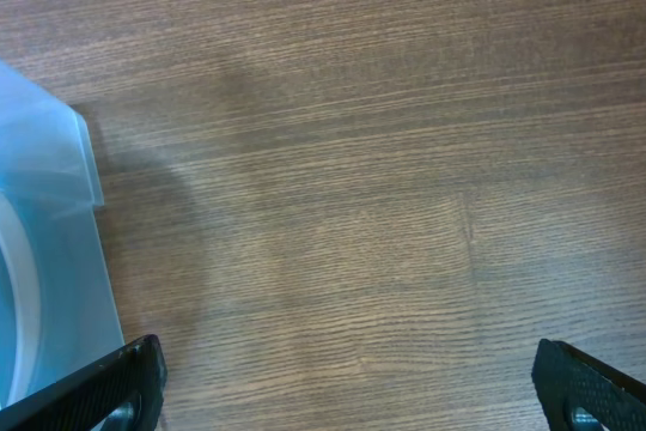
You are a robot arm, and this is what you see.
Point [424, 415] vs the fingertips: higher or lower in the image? Lower
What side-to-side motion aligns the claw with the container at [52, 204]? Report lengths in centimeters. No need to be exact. 16 centimeters to the left
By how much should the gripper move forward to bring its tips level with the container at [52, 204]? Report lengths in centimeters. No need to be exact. Roughly 11 centimeters
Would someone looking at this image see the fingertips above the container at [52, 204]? No
